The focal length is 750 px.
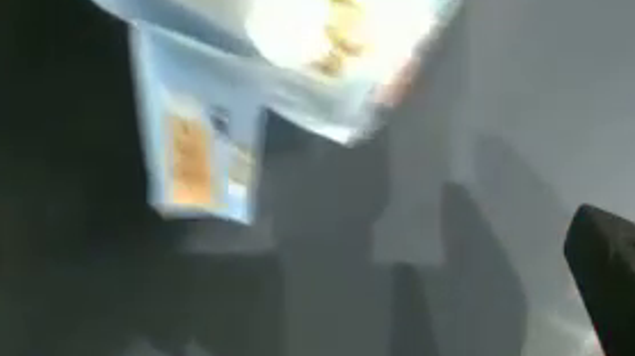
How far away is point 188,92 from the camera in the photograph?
18.9cm

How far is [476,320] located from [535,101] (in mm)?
71

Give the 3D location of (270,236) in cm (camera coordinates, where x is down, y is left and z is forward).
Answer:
(2.1, 1.8, 26.8)

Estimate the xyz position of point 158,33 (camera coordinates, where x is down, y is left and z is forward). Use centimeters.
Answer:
(-3.4, 3.8, 17.8)

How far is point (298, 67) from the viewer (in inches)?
7.11

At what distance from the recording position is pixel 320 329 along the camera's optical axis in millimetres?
257

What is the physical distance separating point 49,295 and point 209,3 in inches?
6.93

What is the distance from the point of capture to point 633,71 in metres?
0.24

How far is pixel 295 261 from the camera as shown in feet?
0.86

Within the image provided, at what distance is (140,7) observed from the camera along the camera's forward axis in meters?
0.18

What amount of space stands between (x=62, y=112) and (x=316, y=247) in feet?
0.40

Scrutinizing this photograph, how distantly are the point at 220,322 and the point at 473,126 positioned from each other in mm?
111

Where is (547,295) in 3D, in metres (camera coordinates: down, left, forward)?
(0.036, -0.069, 0.236)

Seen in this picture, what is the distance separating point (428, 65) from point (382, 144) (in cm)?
3.0

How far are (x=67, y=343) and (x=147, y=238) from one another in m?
0.06

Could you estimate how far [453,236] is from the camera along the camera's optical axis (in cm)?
24.8

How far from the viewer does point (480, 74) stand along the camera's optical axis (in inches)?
9.94

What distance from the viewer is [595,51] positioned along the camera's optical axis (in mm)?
243
